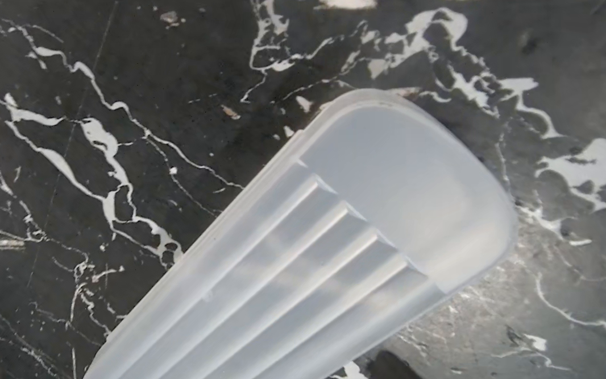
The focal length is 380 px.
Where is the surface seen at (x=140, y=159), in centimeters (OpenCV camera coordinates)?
(-7.5, -1.2, 16.4)

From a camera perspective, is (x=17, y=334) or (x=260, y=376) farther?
(x=17, y=334)

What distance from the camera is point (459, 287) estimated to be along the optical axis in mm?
161

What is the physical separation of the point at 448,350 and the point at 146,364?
13.8cm

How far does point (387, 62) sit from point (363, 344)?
0.105 metres

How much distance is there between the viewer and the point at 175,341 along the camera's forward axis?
18.4 centimetres

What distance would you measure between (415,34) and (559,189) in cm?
7.1

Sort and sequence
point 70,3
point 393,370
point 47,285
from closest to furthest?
point 393,370
point 70,3
point 47,285

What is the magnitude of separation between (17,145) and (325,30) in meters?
0.156

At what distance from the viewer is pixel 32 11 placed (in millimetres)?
137

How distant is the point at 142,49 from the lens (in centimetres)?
14.4

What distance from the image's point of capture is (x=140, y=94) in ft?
0.497

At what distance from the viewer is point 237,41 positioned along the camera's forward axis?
0.469 ft

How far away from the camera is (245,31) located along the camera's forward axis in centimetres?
14.1

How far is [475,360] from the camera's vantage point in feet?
0.647

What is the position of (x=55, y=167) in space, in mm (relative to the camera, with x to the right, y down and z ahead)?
(-122, -9, 167)

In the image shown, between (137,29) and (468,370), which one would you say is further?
(468,370)

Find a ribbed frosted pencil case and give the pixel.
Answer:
[299, 275]
